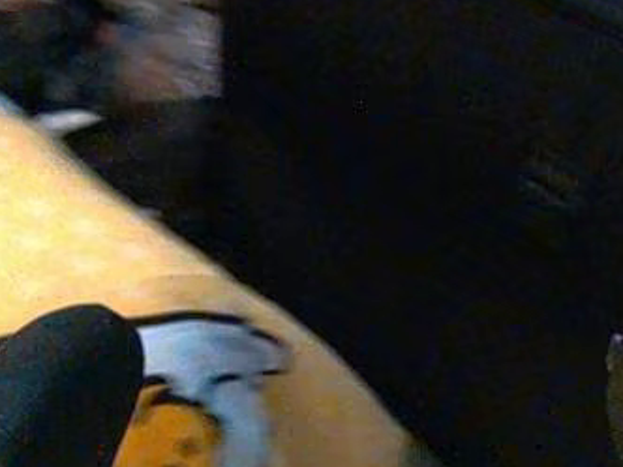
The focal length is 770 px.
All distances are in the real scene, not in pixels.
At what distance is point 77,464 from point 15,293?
22.0 centimetres

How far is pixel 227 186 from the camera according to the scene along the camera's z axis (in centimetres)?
92.9

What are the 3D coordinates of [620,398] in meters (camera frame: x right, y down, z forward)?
(0.040, 0.022, 0.098)

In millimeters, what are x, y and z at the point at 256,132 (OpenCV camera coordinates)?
(-61, -110, 854)

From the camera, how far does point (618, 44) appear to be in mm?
494

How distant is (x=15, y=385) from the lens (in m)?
0.073

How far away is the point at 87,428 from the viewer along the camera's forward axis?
0.266 feet

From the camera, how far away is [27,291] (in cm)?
28.4

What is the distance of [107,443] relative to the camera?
9.0 cm

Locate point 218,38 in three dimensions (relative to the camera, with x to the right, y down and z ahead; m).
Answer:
(-0.102, -0.213, 0.860)

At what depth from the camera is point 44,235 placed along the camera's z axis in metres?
0.313

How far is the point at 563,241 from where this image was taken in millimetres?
561

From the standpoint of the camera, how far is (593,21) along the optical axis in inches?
19.78
